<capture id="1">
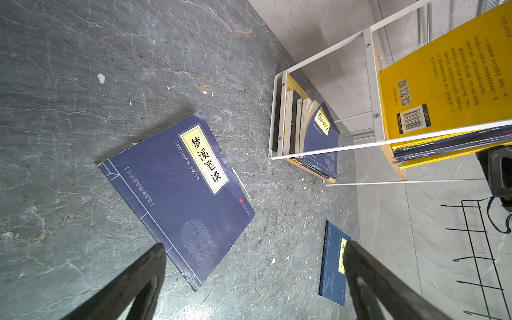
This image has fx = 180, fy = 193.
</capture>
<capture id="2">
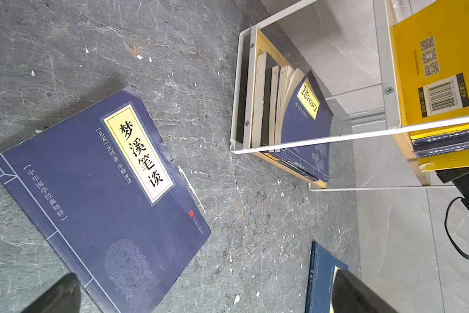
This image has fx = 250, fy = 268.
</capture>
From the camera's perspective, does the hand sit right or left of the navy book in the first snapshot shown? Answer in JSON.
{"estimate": "right"}
